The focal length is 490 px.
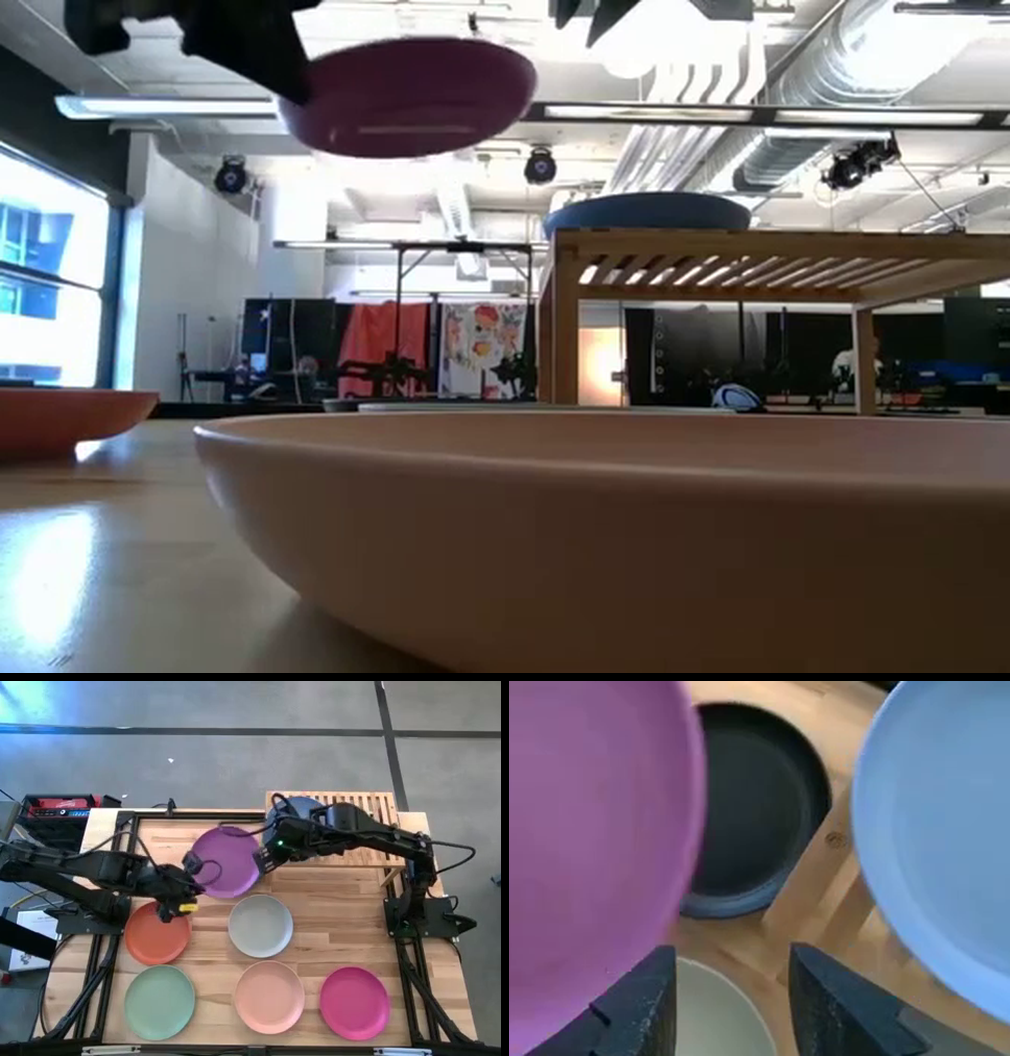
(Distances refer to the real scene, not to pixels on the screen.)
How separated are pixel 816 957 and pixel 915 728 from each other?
7.18 inches

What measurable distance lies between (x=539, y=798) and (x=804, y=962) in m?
0.154

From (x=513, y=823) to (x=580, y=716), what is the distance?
56 mm

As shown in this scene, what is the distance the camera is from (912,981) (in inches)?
9.73

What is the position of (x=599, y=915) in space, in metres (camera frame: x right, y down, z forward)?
(-0.062, 0.018, 0.183)

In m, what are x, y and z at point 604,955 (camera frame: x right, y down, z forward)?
(-0.057, 0.032, 0.173)

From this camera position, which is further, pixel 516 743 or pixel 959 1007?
pixel 959 1007

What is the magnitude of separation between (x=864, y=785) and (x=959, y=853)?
0.181ft

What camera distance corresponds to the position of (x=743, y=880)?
0.423m

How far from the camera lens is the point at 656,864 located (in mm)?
172

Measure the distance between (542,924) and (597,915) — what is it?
27 mm

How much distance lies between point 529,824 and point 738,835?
0.813 ft

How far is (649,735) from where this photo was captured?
0.181 meters

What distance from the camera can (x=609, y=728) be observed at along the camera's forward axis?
19.2 centimetres

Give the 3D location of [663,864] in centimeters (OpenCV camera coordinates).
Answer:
(-3.4, -0.2, 17.0)

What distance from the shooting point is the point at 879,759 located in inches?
9.47

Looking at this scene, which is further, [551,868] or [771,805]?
[771,805]

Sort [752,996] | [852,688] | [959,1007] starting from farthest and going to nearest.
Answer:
[852,688]
[752,996]
[959,1007]

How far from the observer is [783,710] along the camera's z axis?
46.8cm

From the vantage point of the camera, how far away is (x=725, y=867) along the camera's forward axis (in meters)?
0.428

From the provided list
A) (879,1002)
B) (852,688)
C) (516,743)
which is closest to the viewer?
(879,1002)

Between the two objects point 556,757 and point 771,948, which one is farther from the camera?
point 771,948

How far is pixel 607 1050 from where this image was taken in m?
0.058
